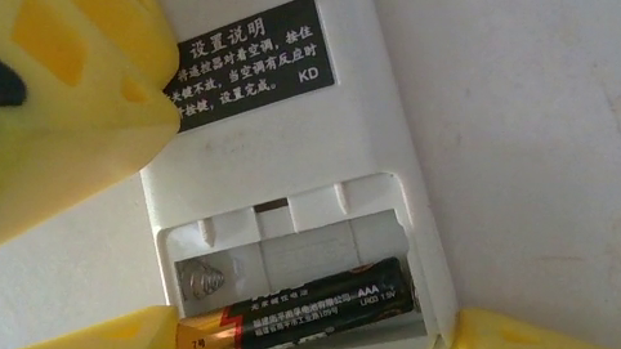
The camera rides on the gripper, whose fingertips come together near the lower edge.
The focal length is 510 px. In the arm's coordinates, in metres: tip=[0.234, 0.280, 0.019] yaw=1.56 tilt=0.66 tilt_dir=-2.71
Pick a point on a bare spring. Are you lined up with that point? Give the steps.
Bare spring: at (204, 281)
Spot straight below the gripper: (320, 332)
Gap right in the picture ≈ -0.023 m
Gap up in the picture ≈ 0.009 m
Picture right, in the arm's axes = (cos(yaw), sin(yaw)) = (cos(1.56), sin(1.56)) = (0.011, 1.000)
Picture up, in the arm's axes = (-sin(yaw), cos(yaw)) = (-1.000, 0.011)
Move = gap right × picture right + gap up × picture up = -0.023 × (0.011, 1.000) + 0.009 × (-1.000, 0.011) = (-0.009, -0.023) m
Goal = tip + move = (0.234, 0.280) + (-0.009, -0.023) = (0.225, 0.257) m
Length of the move = √((-0.009)² + (-0.023)²) = 0.025 m
Lined up (within 0.02 m)? 0.025 ≥ 0.02, so no
